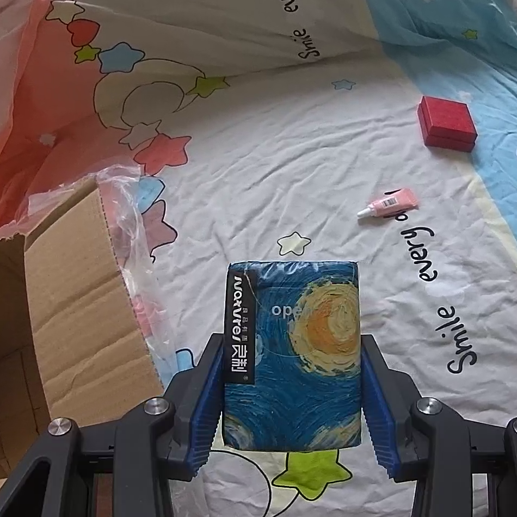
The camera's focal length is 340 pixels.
> What does the blue starry-night tissue pack at 293,333 measure across (inches)? Number only.
1.7
> Camera distance of the blue starry-night tissue pack at 293,333 (inches)? Number only.
4.0
> What is the depth value of the bed sheet at 260,51 (inches)? Number only.
17.0
